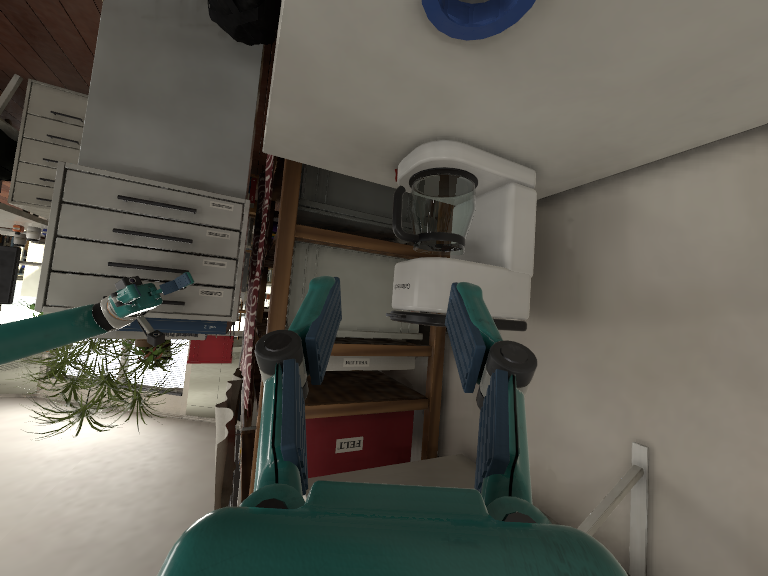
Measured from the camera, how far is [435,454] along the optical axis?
0.978 m

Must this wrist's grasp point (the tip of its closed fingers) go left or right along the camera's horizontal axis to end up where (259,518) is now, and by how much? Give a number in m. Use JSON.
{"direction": "left", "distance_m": 0.024}

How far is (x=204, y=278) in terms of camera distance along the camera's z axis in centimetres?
85.7

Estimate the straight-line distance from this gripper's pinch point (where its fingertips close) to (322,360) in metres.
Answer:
0.038

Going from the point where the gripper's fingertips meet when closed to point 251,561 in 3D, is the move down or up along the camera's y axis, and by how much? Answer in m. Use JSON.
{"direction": "down", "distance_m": 0.026}

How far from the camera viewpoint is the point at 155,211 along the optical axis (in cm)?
81.3

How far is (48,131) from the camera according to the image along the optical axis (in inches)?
65.95

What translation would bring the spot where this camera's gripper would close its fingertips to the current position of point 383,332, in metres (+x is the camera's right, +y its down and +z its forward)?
(-0.006, 0.129, 0.827)

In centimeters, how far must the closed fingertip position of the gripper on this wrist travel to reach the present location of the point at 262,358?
6.0

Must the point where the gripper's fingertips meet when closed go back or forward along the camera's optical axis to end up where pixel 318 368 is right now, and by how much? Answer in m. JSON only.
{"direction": "back", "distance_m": 0.025}

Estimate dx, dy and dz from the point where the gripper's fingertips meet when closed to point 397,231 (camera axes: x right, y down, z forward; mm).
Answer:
(20, -116, 413)

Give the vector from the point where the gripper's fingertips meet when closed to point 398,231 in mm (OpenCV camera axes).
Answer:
(22, -116, 413)

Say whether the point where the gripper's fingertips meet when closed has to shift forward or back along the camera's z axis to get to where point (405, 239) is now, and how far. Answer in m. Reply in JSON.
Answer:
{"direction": "forward", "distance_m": 0.422}

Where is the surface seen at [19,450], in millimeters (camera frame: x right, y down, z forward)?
(-3968, 1769, 3286)

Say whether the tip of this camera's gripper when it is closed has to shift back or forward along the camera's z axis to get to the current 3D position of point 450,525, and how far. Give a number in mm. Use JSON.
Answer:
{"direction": "back", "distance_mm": 87}

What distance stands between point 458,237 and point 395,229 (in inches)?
4.58

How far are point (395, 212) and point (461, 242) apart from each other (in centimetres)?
13.4

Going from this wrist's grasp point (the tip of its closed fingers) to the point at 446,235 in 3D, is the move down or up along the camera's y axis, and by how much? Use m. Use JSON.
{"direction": "up", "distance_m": 0.108}

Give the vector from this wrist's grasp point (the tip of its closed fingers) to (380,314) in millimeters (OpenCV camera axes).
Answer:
(-16, 73, 836)
